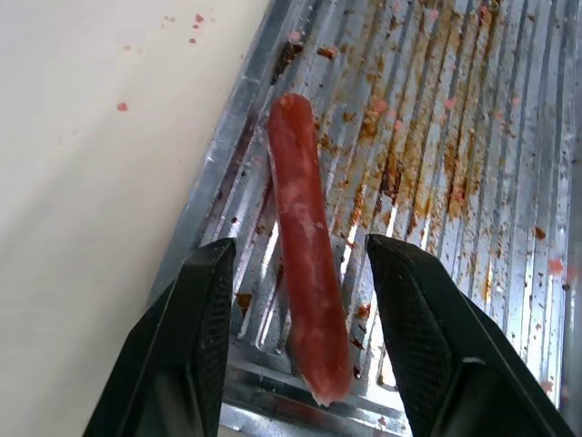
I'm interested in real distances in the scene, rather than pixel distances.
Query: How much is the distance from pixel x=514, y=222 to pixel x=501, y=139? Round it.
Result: My estimate is 3 cm.
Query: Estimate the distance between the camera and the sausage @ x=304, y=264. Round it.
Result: The sausage @ x=304, y=264 sits about 10 cm away.
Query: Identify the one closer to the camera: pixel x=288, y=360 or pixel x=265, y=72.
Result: Pixel x=288, y=360 is closer to the camera.
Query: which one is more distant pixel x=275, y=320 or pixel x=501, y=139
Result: It would be pixel x=501, y=139.
